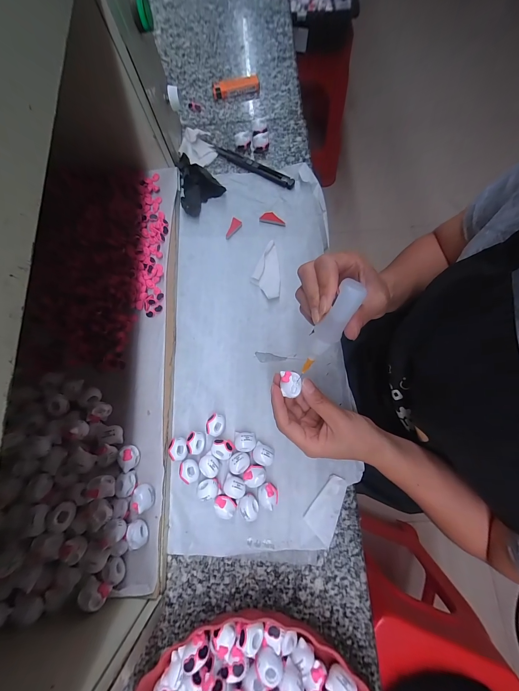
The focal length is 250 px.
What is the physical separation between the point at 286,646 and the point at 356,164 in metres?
1.756

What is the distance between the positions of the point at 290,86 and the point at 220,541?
0.695 m

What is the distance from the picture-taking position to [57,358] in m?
0.323

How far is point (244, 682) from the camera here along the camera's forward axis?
0.766ft

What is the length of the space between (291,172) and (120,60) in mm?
232

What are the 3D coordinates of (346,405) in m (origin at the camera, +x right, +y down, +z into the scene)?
(0.109, 0.076, 0.319)

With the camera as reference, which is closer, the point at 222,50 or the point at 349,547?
the point at 349,547

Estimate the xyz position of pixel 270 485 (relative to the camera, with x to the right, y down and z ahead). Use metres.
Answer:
(0.012, 0.158, 0.288)

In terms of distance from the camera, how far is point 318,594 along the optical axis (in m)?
0.278

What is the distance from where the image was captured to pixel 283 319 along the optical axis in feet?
1.134

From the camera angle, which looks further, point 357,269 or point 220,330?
point 220,330

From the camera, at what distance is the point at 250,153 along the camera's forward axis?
1.339 ft

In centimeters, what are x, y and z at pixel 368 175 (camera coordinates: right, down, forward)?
(61.6, -96.2, 144.1)

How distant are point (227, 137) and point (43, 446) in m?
0.502

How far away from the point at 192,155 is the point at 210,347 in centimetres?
31.9

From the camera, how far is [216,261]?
1.208 ft

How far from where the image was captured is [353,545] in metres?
0.287

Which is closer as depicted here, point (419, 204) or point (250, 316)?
point (250, 316)

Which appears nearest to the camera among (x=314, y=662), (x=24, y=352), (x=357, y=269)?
(x=357, y=269)

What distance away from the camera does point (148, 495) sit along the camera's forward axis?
10.88 inches

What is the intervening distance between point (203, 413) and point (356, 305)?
0.742 ft

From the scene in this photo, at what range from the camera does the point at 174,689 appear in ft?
0.779

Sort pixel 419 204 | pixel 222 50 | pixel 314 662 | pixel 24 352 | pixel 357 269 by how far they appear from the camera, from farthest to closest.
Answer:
pixel 419 204 > pixel 222 50 > pixel 24 352 > pixel 314 662 > pixel 357 269
